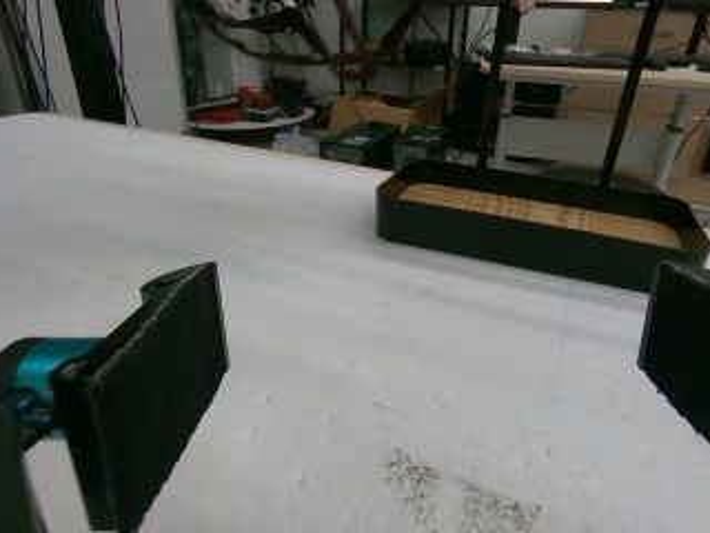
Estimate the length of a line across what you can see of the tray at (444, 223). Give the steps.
True size ≈ 19.9 cm
Edges: (380, 186), (709, 252)
Size in pixels = √((709 - 380)² + (252 - 186)²) = 336 px
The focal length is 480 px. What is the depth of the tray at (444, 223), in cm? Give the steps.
Distance from the camera = focal length · true size / size in pixels = 480 · 19.9 / 336 = 28.4 cm
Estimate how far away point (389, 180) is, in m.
0.337
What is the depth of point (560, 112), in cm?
221.7
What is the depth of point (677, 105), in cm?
159.7
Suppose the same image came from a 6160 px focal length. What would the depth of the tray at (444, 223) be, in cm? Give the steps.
Distance from the camera = focal length · true size / size in pixels = 6160 · 19.9 / 336 = 364.8 cm
